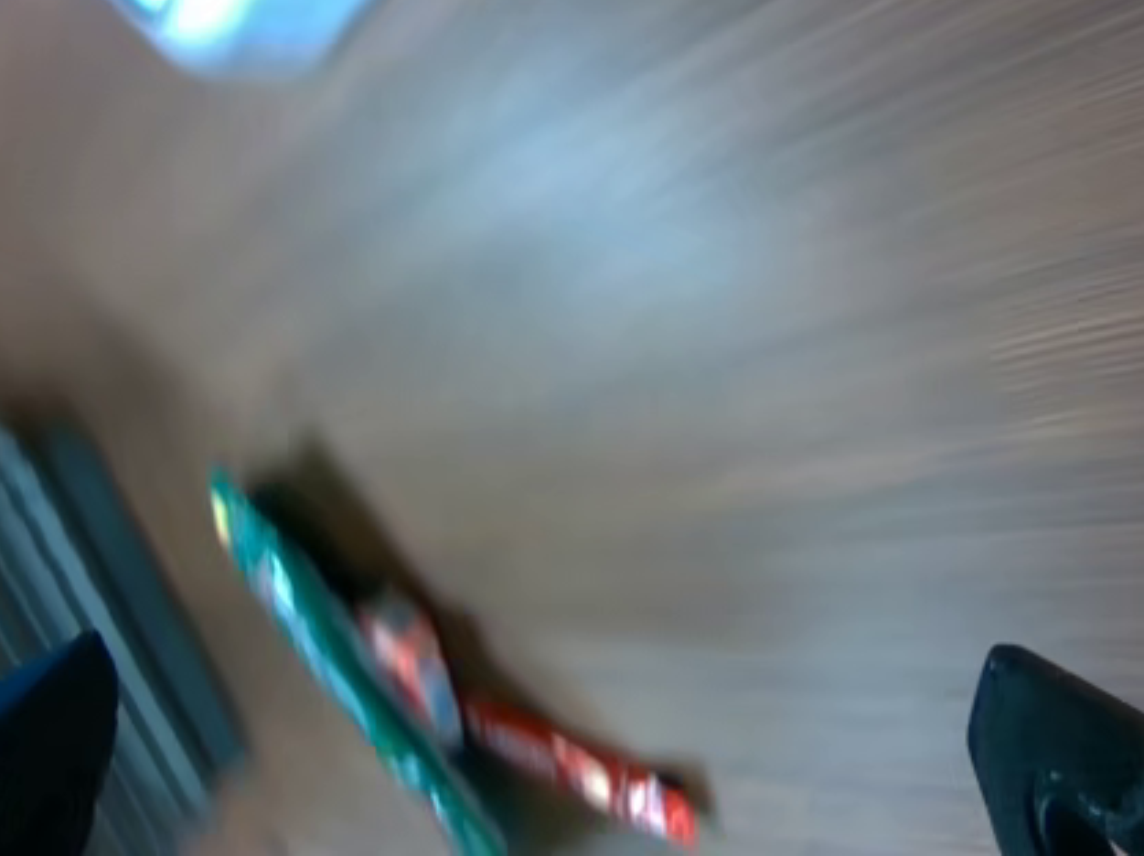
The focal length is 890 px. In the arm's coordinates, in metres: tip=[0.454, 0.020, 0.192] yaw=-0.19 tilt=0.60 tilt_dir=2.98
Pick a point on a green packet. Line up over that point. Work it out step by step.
Green packet: pixel (281, 572)
Going straight down, the gripper lands at: (963, 227)
Gap right in the image ≈ -0.277 m
Gap up in the image ≈ -0.222 m
Image right, in the arm's axes = (cos(yaw), sin(yaw)) = (cos(-0.19), sin(-0.19)) = (0.982, -0.189)
Image up, in the arm's axes = (-sin(yaw), cos(yaw)) = (0.189, 0.982)
Move = gap right × image right + gap up × image up = -0.277 × (0.982, -0.189) + (-0.222) × (0.189, 0.982) = (-0.314, -0.166) m
Goal = tip + move = (0.454, 0.020) + (-0.314, -0.166) = (0.140, -0.146) m
Distance to move = √((-0.314)² + (-0.166)²) = 0.355 m
Already lined up (within 0.02 m)? 0.355 ≥ 0.02, so no
